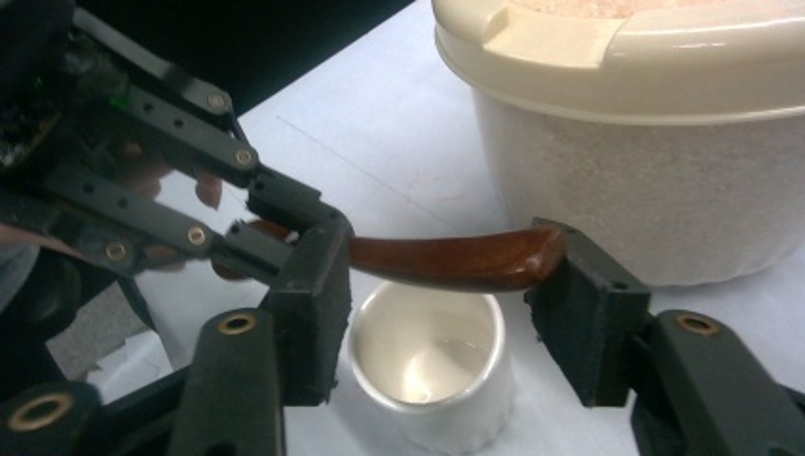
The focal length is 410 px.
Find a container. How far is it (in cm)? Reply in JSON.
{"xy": [640, 101], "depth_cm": 11.6}
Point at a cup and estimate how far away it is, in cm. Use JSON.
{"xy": [428, 354], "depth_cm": 21.2}
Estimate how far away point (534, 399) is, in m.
0.20
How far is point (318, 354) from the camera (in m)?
0.07
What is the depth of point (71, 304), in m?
0.35
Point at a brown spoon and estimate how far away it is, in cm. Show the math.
Pixel: (504, 261)
Edges: (456, 238), (460, 289)
Span in pixels = sqrt((460 - 456)^2 + (289 - 238)^2) = 51 px
True span ≈ 1.1 cm
Depth = focal length * true span / span in pixels = 410 * 1.1 / 51 = 8.8 cm
